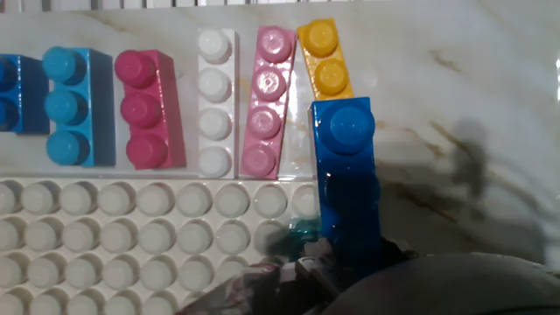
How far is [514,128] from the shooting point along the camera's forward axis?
8.86 inches
